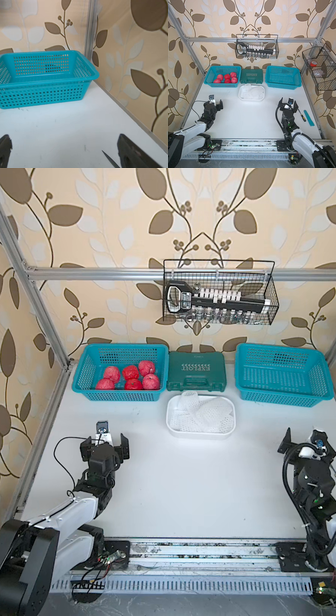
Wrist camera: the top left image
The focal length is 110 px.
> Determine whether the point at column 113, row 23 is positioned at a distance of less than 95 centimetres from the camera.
Yes.
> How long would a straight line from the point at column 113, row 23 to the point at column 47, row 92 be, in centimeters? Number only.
33.9
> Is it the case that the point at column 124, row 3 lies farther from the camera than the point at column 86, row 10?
No.
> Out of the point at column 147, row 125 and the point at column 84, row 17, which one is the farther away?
point at column 84, row 17
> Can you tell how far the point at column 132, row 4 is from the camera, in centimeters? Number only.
35.0
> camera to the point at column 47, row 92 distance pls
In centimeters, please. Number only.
31.1
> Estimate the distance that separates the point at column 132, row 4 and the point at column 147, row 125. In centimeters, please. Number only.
33.8
